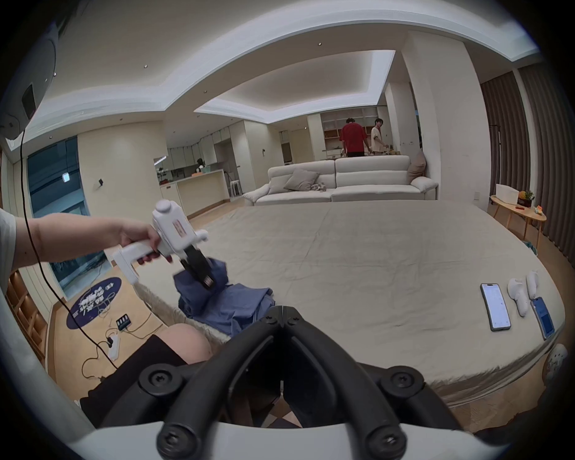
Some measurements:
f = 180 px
(1) Is it pixel (166, 247) or pixel (176, 202) that's closer to the camera?
Solution: Pixel (166, 247)
(2) Of pixel (234, 164) and pixel (162, 115), which has the smaller depth?
Solution: Pixel (162, 115)
(3) closer to camera: pixel (219, 127) or pixel (341, 319)?
Solution: Pixel (341, 319)
(4) What distance is pixel (294, 190) from the camera at? (Unit: feet) Round it.
Solution: 8 feet
(5) what is distance between pixel (162, 115) and pixel (176, 202)
(Unit: feet) Round it.
Solution: 6 feet
